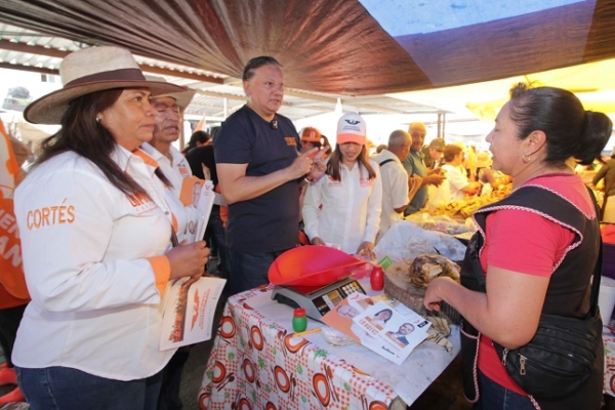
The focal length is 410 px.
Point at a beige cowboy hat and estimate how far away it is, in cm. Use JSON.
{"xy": [93, 79], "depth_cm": 104.9}
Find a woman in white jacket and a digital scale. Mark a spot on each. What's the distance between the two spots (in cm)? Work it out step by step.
Woman in white jacket: pixel (346, 195), depth ≈ 213.4 cm
Digital scale: pixel (316, 296), depth ≈ 125.5 cm
Difference in the image plane ≈ 37.8 cm
Depth difference = 213.4 - 125.5 = 87.9 cm
Straight-line distance = √(difference in the image plane² + depth difference²) = √(37.8² + 87.9²) = 95.7 cm
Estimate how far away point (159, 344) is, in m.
1.100
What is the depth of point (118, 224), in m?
1.004
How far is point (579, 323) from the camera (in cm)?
93.9
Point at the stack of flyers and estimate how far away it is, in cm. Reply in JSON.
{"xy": [379, 325], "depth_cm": 115.7}
